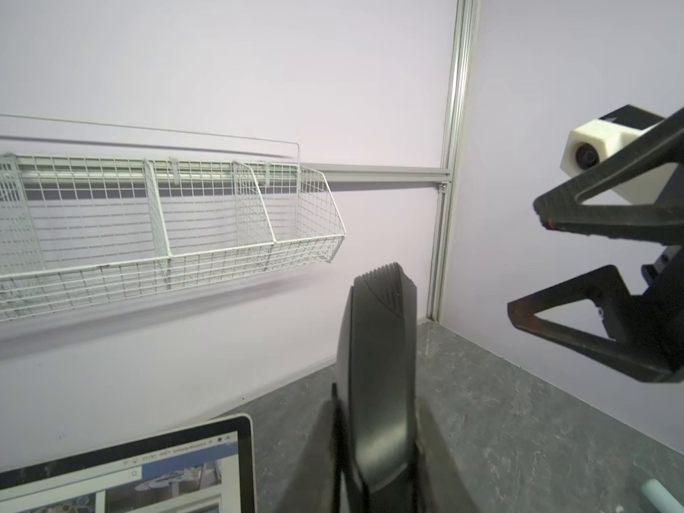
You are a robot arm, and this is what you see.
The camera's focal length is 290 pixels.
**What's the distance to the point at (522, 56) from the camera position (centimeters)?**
59.9 centimeters

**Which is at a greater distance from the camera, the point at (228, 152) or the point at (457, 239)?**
the point at (457, 239)

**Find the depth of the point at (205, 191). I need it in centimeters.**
46.4 centimeters

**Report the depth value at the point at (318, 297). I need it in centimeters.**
64.1 centimeters

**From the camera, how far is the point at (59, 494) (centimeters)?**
23.9 centimeters

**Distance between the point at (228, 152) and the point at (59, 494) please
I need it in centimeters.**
38.4 centimeters

